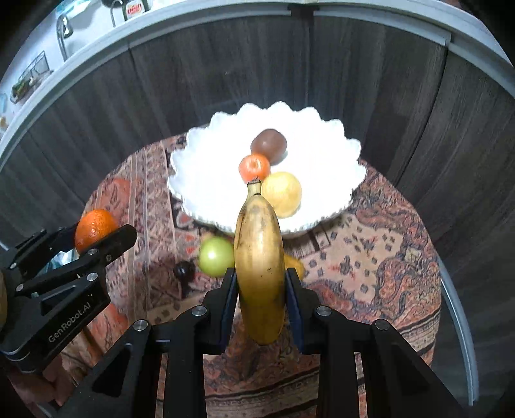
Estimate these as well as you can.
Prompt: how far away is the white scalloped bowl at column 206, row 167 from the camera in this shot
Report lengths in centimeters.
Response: ~31.8 cm

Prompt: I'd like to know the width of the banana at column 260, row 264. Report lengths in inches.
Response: ~1.1 in

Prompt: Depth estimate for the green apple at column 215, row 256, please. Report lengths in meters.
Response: ~0.214 m

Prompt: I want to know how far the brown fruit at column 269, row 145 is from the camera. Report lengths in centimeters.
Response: ~29.6 cm

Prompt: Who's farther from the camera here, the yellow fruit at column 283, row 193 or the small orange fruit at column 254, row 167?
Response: The small orange fruit

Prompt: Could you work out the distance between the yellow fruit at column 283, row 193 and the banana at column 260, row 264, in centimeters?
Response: ~14.3 cm

